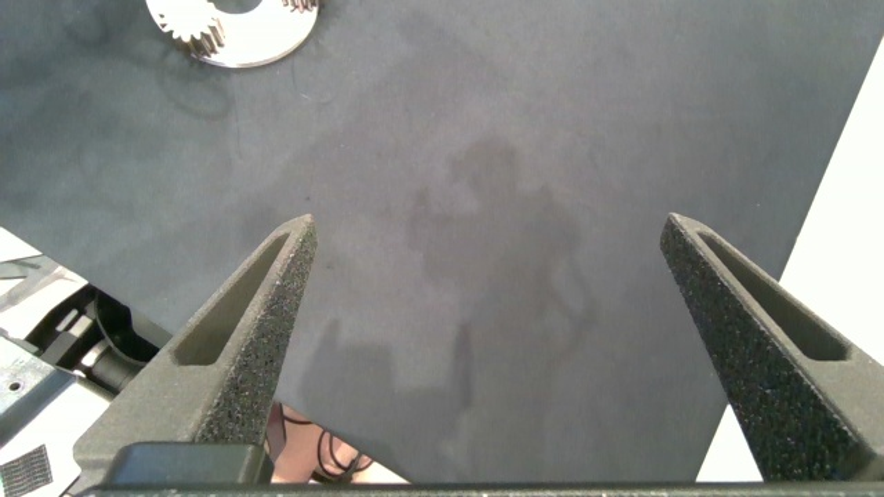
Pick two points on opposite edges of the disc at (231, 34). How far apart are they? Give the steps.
Actual size ≈ 10.9 cm
Edge pixels: (167, 34), (308, 34)
Size in pixels = 308 - 167 = 141 px
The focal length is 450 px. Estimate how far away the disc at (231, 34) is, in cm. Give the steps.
Distance from the camera = focal length · actual size / size in pixels = 450 · 10.9 / 141 = 34.8 cm
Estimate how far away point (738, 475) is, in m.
0.397
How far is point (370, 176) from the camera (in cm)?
38.0
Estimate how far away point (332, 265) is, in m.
0.363
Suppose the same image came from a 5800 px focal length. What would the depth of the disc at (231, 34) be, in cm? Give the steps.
Distance from the camera = focal length · actual size / size in pixels = 5800 · 10.9 / 141 = 448.4 cm
